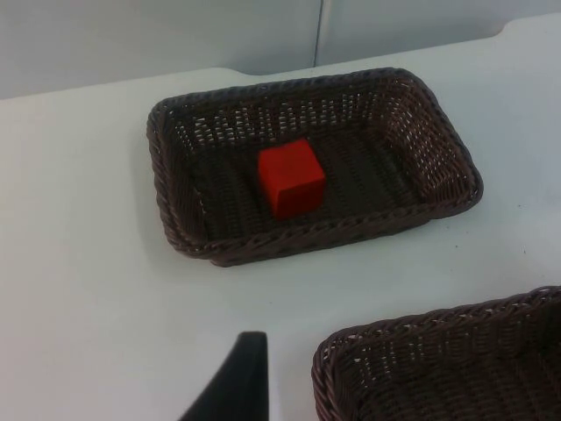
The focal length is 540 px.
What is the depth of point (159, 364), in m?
0.455
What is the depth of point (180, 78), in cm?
66.1
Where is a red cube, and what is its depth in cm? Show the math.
Position in the image: (291, 178)
Edges: (281, 146), (303, 212)
Span in the image = sqrt((303 - 281)^2 + (212 - 146)^2) = 70 px
Real span ≈ 6.8 cm
Depth = focal length * real span / span in the image = 540 * 6.8 / 70 = 52.5 cm
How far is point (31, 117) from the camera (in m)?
0.610
